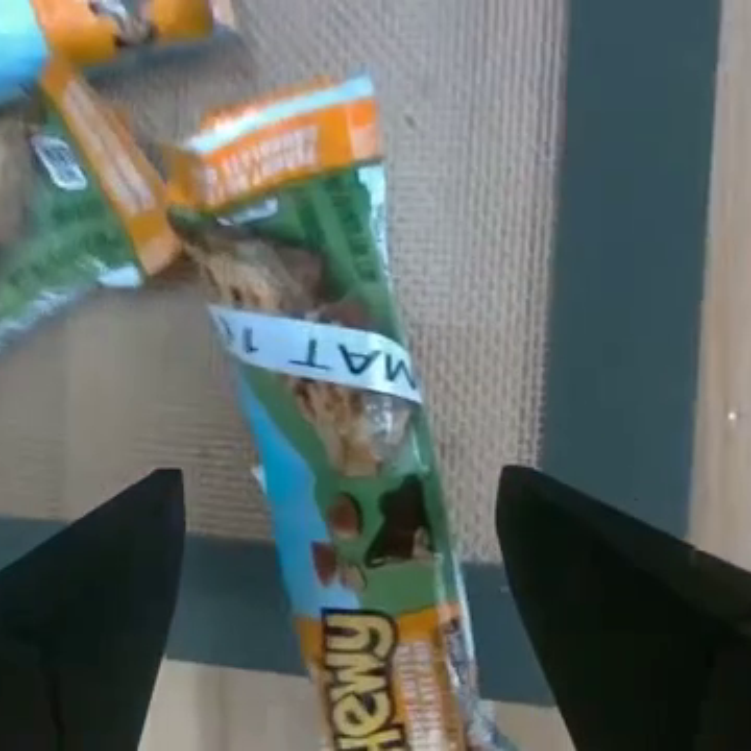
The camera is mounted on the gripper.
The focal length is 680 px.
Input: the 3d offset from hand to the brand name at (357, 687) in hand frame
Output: 0.1 inches to the right, 1.3 inches down and 0.3 inches back to reach the brand name at (357, 687).
